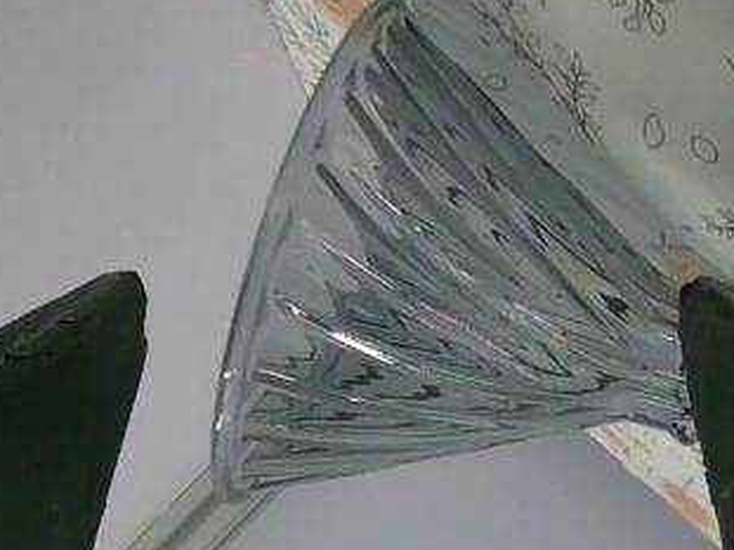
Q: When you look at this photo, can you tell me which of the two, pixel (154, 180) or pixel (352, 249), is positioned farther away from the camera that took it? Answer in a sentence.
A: The farther one is pixel (154, 180).
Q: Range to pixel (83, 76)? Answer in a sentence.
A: That's 25.3 cm.
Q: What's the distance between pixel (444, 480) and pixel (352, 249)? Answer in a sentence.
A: They're about 33.9 cm apart.
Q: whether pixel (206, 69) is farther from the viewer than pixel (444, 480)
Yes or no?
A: No
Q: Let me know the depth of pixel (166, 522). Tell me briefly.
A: Somewhere near 49.1 cm.
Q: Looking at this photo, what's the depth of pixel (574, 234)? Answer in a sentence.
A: The camera is 18.5 cm from pixel (574, 234).
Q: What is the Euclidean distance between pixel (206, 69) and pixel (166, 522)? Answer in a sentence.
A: That's roughly 28.3 cm.
